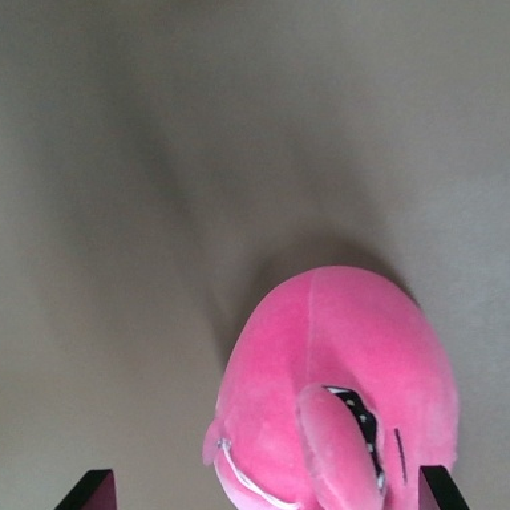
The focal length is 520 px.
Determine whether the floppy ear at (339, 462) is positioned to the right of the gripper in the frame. yep
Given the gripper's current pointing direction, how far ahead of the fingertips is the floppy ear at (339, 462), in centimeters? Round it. around 5 cm
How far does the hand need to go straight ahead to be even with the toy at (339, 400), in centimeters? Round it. around 7 cm
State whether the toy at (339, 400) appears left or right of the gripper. right
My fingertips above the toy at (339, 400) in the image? nope
